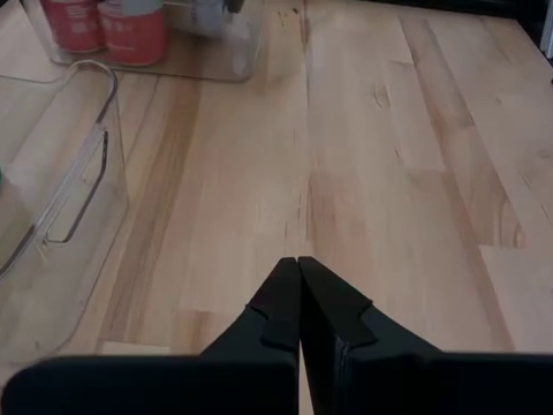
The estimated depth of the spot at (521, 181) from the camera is 0.370 metres.
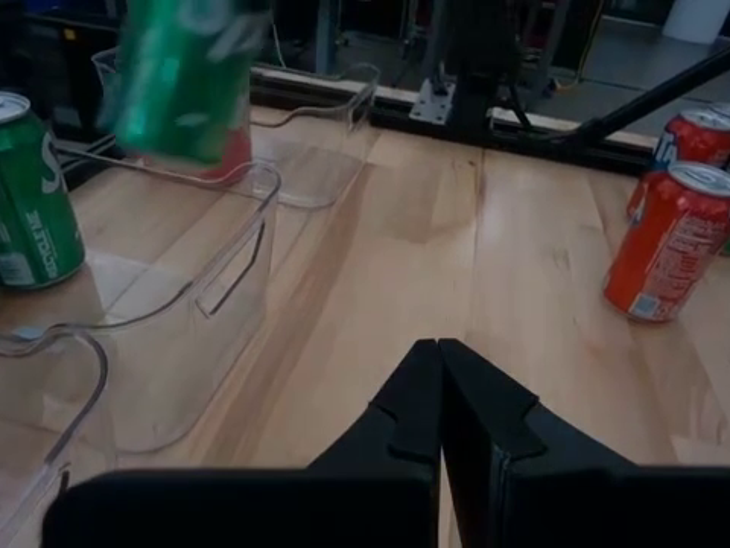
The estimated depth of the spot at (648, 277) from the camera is 0.378 metres.
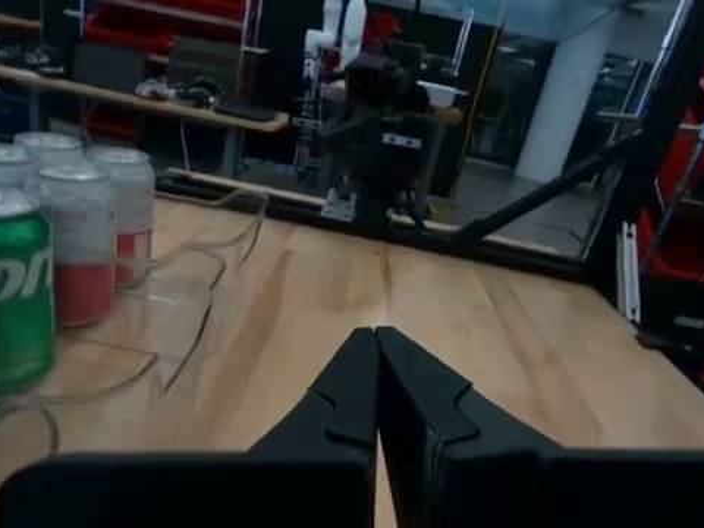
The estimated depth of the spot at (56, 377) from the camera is 0.322 metres.
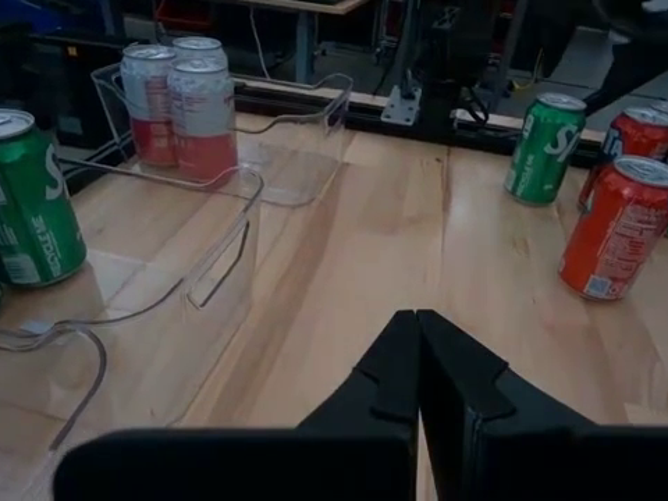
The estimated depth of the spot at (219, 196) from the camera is 0.509 metres.
